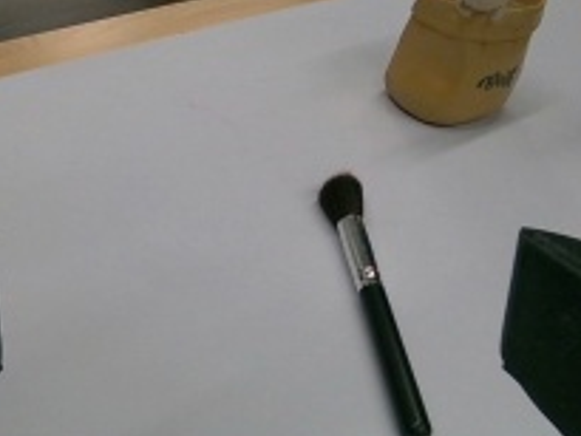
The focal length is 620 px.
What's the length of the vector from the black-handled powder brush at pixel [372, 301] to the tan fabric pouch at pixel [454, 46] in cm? ~18.6 centimetres
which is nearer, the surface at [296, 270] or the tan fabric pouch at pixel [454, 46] The surface at [296, 270]
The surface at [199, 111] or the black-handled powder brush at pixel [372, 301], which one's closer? The black-handled powder brush at pixel [372, 301]
